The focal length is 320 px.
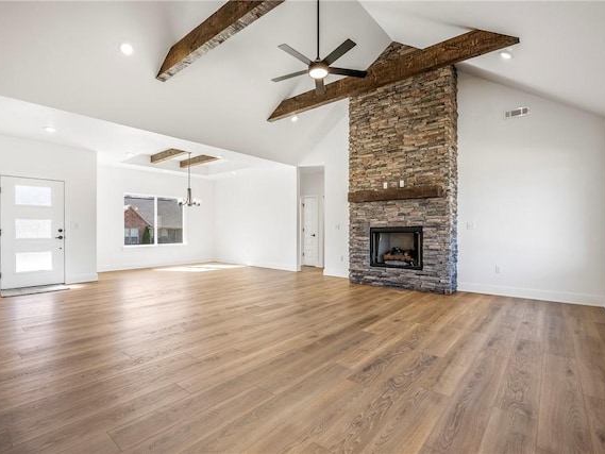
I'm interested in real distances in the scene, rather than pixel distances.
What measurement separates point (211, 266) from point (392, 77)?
7279 mm

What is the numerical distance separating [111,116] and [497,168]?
635cm

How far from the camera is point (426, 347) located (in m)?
3.14

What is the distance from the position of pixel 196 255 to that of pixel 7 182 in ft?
17.9

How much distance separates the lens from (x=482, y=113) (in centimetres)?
561

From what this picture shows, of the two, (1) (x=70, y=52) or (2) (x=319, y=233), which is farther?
(2) (x=319, y=233)

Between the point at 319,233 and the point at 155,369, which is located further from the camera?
the point at 319,233

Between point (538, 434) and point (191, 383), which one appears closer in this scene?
point (538, 434)

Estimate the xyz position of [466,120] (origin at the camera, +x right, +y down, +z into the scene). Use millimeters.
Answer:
(3005, -1947, 5787)

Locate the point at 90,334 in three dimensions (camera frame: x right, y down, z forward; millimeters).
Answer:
(-2356, 1198, 3635)

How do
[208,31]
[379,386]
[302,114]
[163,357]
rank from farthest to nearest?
[302,114] → [208,31] → [163,357] → [379,386]

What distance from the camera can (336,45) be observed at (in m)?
5.60

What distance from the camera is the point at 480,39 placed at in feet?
13.9

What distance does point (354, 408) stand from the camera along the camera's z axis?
2105 millimetres

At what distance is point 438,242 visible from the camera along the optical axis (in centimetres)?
557

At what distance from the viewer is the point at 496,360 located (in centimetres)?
282

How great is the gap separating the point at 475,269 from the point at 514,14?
396cm

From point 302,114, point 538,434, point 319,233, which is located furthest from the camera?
point 319,233

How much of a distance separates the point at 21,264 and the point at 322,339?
6.52 m

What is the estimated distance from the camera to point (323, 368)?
2.71 m

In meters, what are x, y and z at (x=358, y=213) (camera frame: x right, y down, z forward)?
(1.18, -0.29, 6.64)

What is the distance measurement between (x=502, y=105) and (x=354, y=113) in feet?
8.89

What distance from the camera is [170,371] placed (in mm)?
2684
